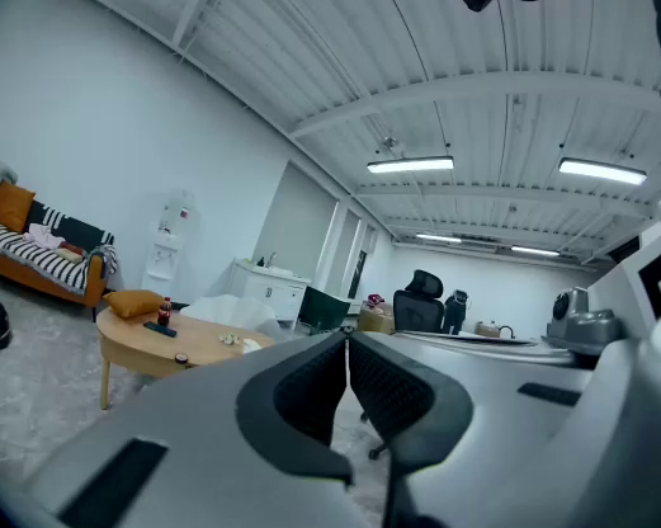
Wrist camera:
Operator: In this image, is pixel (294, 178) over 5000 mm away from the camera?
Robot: no
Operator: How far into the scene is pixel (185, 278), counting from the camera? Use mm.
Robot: That's 1977 mm.
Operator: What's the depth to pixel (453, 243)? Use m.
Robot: 4.257 m from the camera.
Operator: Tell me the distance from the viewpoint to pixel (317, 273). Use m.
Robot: Pixel (317, 273) sits about 3.791 m away.
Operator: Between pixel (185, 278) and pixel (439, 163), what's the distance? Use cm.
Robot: My estimate is 319.0 cm.
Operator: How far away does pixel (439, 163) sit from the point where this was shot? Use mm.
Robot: Depth: 1770 mm.
